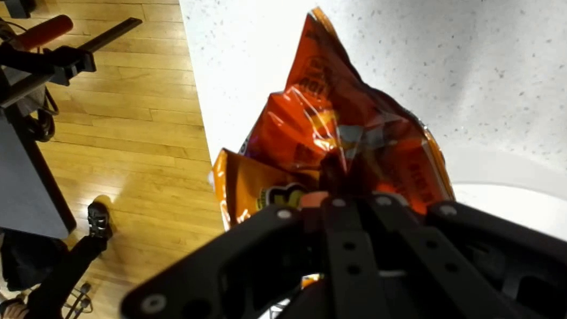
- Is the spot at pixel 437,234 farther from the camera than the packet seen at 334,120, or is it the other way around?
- The more distant is the packet seen at 334,120.
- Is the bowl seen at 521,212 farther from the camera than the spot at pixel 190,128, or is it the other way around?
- The more distant is the spot at pixel 190,128.
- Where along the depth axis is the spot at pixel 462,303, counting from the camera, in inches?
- The spot at pixel 462,303 sits about 3.1 in away.
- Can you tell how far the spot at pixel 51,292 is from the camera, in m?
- 1.725 m, roughly.
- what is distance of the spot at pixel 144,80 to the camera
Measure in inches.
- 58.2 in from the camera.
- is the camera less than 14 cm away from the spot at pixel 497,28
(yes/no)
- No.
